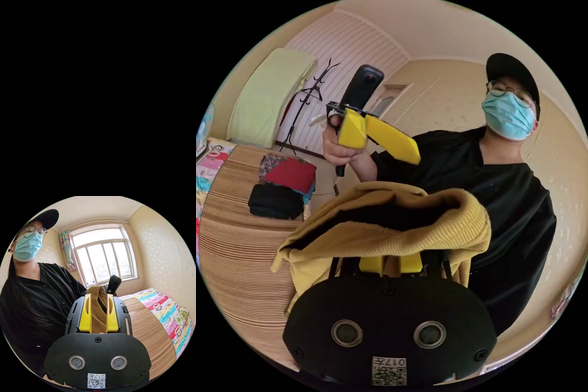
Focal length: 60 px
### Checking: how far is point <101, 257> from my camera right now? Tell me briefly.
About 1.72 m from the camera.

### What's the range from the camera to point <100, 256>? Tell me briefly.
1.70 m, roughly.

### Distance between point <100, 256> and point <99, 258> please
Tell me briefly.
Close to 0.09 m.

### Where along the depth axis is point <113, 259>, counting from the camera? Tell me briefly.
Close to 1.71 m.

### please estimate depth for point <66, 267>
Tell me briefly.
The camera is 1.58 m from point <66, 267>.

